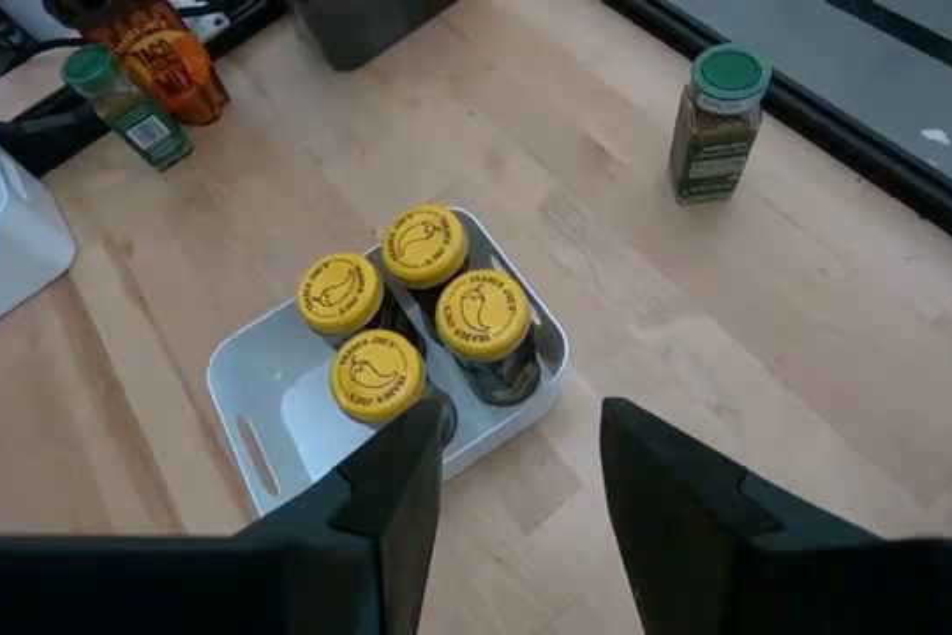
Right or left: which way to slide the gripper toward the white tray at (270,364)? -> left
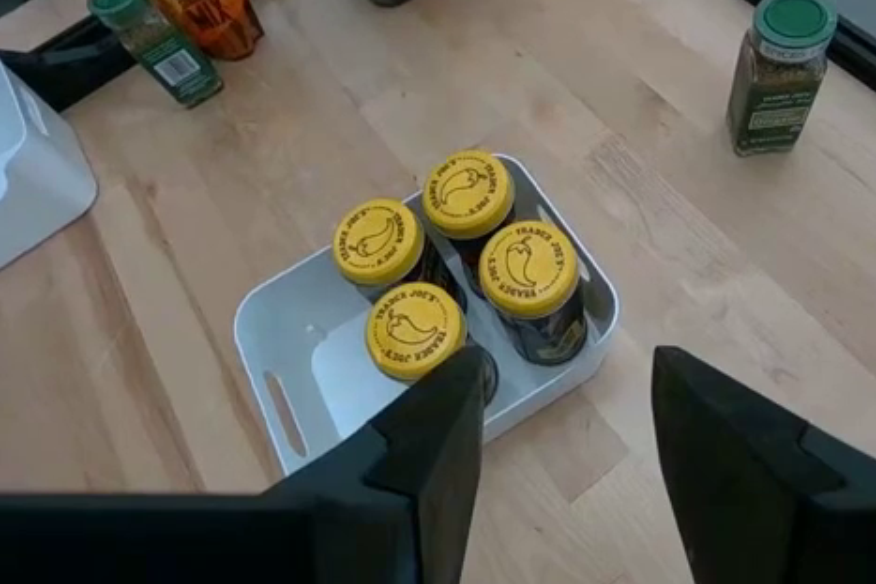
Right or left: which way to slide the gripper toward the white tray at (321,385)? -> left
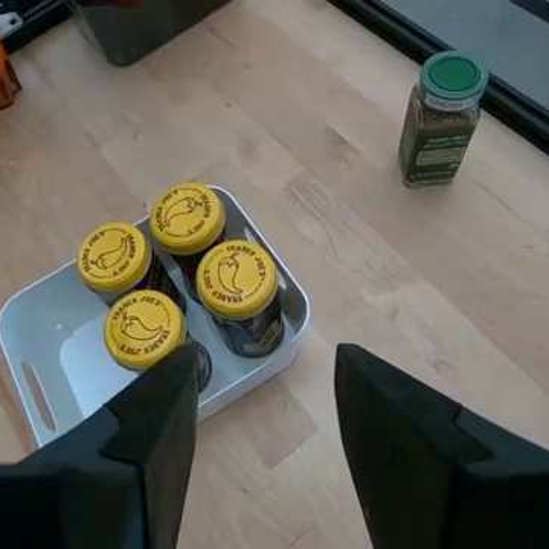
Right or left: which way to slide the gripper toward the white tray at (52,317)? -> left
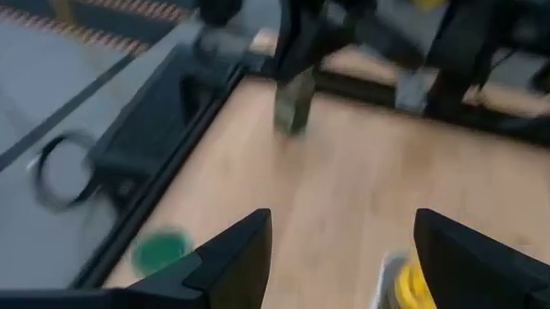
Right or left: which way to slide the gripper toward the green lid at (164,245)? -> left
